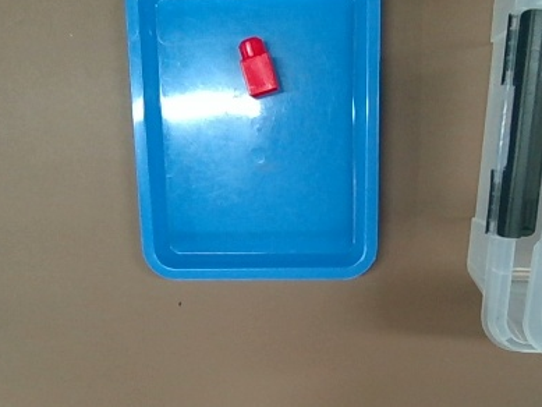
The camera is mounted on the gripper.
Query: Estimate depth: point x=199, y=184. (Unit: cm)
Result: 63.2 cm
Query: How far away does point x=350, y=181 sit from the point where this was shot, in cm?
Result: 61.5 cm
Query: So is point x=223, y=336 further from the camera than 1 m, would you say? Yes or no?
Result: No
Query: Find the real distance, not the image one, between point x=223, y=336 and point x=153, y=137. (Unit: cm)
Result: 24.7 cm
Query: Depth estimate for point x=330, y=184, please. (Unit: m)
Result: 0.618 m
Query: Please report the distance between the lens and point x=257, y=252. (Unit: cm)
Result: 63.5 cm
